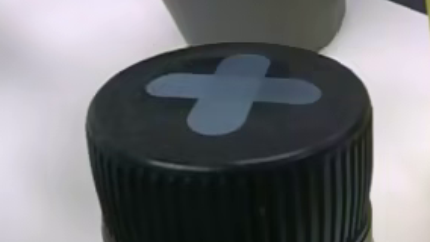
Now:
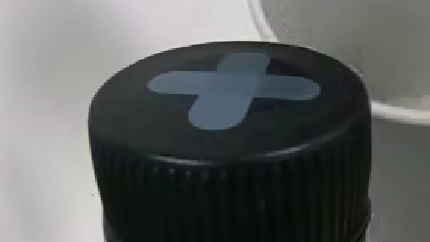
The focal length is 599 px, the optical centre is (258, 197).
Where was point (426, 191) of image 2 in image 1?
out of view
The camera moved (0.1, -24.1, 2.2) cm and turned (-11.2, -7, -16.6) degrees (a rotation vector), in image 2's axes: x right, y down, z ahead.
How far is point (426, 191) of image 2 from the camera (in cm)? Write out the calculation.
Same point in image 1: out of view, so can't triangulate
Depth by eye ≈ 34.8 cm
